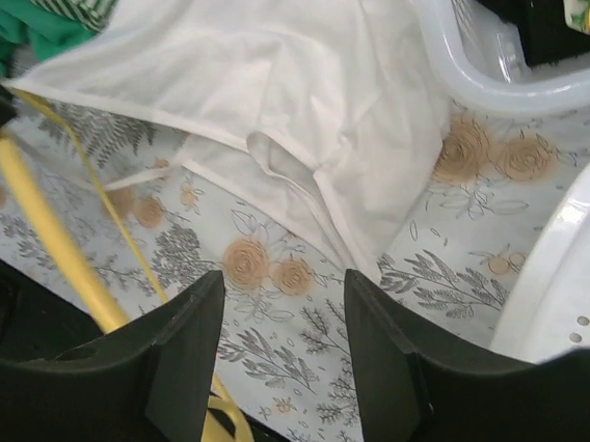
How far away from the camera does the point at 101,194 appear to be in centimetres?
38.3

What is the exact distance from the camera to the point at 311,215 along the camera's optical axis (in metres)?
0.298

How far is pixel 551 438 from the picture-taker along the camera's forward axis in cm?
3.8

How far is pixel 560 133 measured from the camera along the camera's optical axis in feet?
0.804

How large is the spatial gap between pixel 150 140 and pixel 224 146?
0.080 metres

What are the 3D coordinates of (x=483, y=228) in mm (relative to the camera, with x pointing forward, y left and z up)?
(258, -119, -5)

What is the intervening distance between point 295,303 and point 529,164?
0.180 m

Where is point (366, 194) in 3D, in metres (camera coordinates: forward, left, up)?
(0.263, -0.045, 0.017)

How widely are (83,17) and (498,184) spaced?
36.5cm

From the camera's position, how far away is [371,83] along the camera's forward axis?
25.6 centimetres

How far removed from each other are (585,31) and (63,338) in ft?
1.533

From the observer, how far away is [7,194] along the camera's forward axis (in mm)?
435

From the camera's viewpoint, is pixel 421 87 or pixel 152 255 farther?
pixel 152 255

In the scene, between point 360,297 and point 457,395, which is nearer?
point 457,395

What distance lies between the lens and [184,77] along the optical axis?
1.030 feet

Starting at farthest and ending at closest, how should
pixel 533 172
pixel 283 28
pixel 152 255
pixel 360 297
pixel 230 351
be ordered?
pixel 152 255 > pixel 230 351 > pixel 283 28 > pixel 533 172 > pixel 360 297

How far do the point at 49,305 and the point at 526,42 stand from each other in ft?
1.504

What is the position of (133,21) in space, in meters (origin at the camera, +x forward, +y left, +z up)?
(0.318, 0.127, 0.157)

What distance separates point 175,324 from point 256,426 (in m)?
0.258

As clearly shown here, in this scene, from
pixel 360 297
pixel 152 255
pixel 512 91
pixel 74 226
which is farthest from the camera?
pixel 74 226

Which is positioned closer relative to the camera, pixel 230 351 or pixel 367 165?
pixel 367 165

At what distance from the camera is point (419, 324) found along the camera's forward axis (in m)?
0.094

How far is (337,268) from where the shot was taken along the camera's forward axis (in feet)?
0.957
